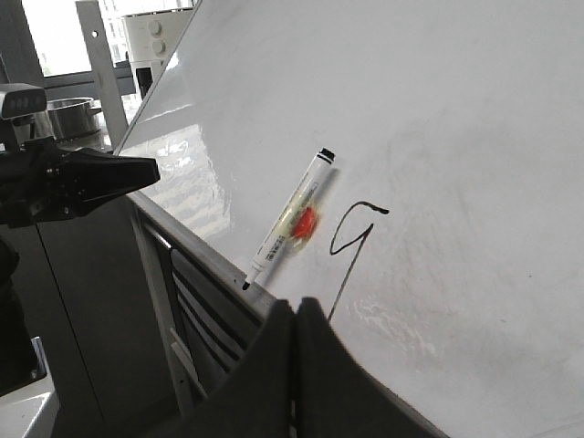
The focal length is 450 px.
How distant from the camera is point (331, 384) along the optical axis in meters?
0.074

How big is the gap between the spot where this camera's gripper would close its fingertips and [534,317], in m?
0.172

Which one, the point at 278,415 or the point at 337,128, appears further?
the point at 337,128

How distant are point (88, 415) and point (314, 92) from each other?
4.056 feet

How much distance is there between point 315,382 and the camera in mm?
74

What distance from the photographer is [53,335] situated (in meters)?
1.176

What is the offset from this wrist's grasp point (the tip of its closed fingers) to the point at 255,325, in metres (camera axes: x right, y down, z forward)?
(-0.035, 0.070, 0.274)

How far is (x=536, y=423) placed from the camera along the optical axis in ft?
0.708

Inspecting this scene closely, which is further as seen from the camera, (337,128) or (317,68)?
(317,68)

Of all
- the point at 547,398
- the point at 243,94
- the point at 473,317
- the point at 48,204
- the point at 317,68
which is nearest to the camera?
the point at 547,398

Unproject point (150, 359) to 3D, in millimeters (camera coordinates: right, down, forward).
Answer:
(-430, 442, 1330)

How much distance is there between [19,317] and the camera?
469mm

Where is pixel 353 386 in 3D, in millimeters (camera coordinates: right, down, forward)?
(9, 29, 73)

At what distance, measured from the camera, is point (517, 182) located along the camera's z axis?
271 millimetres

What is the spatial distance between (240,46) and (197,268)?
322 millimetres

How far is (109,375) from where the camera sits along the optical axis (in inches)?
50.31

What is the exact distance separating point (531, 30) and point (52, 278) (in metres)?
1.179

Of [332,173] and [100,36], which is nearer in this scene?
[332,173]

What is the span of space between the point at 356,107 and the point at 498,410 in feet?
0.872

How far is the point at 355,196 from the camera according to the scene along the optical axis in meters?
0.361

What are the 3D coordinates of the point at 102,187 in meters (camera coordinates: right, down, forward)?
(-0.164, -0.019, 0.383)

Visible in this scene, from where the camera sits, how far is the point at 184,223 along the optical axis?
559 millimetres

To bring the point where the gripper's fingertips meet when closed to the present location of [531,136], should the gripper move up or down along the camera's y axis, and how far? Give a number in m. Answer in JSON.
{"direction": "up", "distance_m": 0.077}

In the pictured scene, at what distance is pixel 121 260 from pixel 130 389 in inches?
15.81

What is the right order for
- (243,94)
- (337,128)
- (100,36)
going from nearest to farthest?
(337,128) → (243,94) → (100,36)

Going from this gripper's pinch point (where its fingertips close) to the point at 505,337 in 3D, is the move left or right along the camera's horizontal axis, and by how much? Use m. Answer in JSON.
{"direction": "right", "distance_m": 0.112}

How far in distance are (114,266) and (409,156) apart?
41.99 inches
